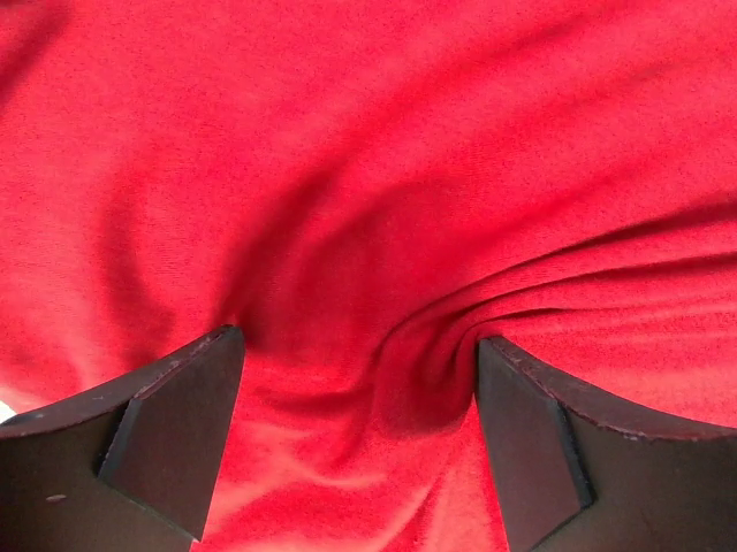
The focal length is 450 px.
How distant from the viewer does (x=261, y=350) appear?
14.3cm

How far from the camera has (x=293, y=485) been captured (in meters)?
0.162

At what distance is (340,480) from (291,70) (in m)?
0.130

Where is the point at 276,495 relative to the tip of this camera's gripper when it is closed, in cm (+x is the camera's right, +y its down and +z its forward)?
(-2.9, 6.2, 1.5)

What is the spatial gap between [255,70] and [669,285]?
0.123 meters

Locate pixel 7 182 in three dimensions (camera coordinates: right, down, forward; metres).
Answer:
(-0.103, -0.028, 0.126)

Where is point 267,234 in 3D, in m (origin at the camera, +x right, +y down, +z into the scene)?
(-0.030, -0.014, 0.129)

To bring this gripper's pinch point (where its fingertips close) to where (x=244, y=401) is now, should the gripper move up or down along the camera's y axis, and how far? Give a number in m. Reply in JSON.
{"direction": "down", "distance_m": 0.023}

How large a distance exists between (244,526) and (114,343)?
0.085 meters

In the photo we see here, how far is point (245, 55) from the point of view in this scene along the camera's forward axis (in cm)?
11.1

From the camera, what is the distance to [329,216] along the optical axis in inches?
4.95

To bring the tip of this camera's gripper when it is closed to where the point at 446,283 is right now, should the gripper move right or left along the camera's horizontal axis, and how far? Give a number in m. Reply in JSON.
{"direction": "right", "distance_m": 0.027}

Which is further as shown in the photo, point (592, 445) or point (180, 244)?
point (180, 244)

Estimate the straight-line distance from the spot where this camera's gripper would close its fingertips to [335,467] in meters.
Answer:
0.048

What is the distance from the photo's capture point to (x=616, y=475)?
0.192 feet

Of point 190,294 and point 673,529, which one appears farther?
point 190,294

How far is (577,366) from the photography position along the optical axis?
0.136 metres

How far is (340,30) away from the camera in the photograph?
4.21 inches

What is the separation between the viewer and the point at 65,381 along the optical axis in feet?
0.497

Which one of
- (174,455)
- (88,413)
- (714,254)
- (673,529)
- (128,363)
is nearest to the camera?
(673,529)

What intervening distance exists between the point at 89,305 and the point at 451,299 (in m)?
0.111

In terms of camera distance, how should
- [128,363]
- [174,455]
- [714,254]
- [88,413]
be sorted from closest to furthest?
[88,413]
[174,455]
[714,254]
[128,363]

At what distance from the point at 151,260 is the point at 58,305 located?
3.6 centimetres

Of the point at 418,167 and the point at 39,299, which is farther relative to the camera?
the point at 39,299

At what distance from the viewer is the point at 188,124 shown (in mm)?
118

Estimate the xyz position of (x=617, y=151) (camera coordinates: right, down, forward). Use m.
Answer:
(0.061, -0.033, 0.111)

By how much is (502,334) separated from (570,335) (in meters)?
0.021
